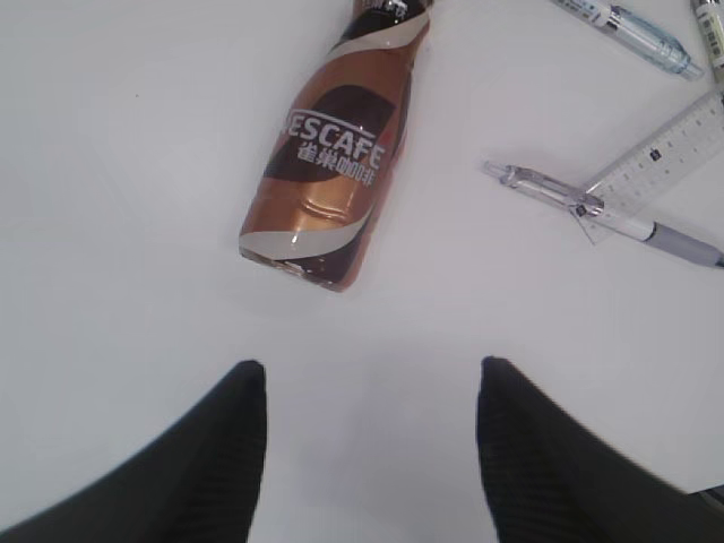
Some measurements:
In the plane at right angles to the fingers, the tool must move to align with the coffee located at (334, 170) by 1.5 cm to the left and 2.1 cm up.
Horizontally, the ruler located at (668, 141) is offset from the gripper to the right.
The axial distance from the jaws to the coffee located at (334, 170) is 13.2 cm.
As shown by the wrist cam, the gripper reaches the ruler located at (668, 141) in aim by moving up.
Along the tool axis, the ruler located at (668, 141) sits beyond the tool tip by 19.8 cm.
